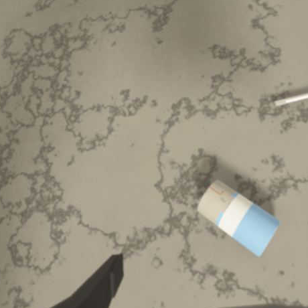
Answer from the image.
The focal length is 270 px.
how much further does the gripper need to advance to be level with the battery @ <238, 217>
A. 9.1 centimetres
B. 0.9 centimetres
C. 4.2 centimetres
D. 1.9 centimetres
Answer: A
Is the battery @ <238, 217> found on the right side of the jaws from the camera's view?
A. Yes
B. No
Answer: A
